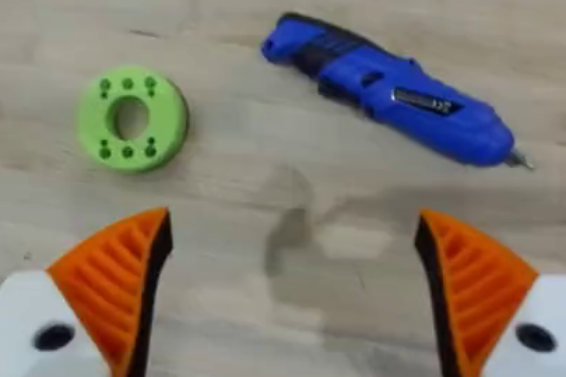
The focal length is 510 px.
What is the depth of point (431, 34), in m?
0.426
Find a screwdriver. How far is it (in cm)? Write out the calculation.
Location: (396, 87)
Opposite edges: (273, 29), (523, 156)
Span in pixels = sqrt((523 - 273)^2 + (156 - 29)^2) = 280 px
Physical span: about 22.3 cm
Distance from the camera = focal length * physical span / span in pixels = 510 * 22.3 / 280 = 40.6 cm
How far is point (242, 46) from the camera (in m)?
0.441
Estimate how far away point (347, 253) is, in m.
0.424
